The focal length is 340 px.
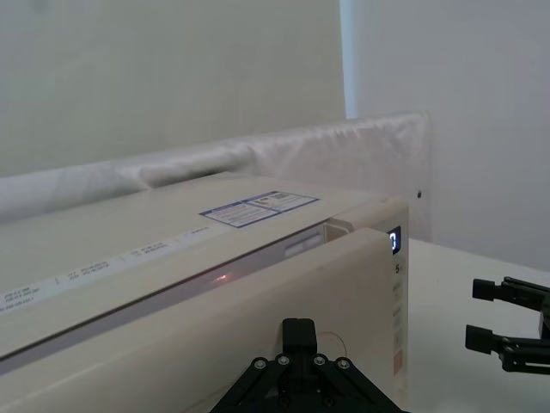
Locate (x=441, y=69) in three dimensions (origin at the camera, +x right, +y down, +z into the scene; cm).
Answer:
(37.9, -31.9, 78.5)

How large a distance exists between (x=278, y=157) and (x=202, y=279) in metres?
0.403

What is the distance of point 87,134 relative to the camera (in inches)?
19.57

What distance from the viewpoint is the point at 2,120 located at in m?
0.428

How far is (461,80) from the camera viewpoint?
0.765 m

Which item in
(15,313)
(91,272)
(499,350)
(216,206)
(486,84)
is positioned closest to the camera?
(15,313)

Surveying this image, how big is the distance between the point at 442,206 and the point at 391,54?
0.407m

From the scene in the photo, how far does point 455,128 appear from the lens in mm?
804

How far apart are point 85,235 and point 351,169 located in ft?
1.771

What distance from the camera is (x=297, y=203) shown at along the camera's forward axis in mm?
305

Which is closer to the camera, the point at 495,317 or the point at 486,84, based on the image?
the point at 495,317

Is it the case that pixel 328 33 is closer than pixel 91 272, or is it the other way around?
pixel 91 272

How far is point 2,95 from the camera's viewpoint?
1.394 ft

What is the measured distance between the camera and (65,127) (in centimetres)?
47.7

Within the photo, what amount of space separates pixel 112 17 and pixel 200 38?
0.149 meters

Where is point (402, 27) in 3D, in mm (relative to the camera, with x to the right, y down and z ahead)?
(299, -431, 811)

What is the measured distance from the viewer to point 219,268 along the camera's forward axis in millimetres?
198

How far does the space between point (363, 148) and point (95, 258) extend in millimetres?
606

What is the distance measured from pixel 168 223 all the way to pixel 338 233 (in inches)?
5.51

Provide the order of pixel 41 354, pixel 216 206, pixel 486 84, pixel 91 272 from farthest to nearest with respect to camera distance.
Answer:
1. pixel 486 84
2. pixel 216 206
3. pixel 91 272
4. pixel 41 354

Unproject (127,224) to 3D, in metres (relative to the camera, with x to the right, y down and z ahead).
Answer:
(-0.129, 0.016, 0.292)

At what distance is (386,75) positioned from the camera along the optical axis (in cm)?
87.1

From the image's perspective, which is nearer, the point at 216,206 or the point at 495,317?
the point at 216,206
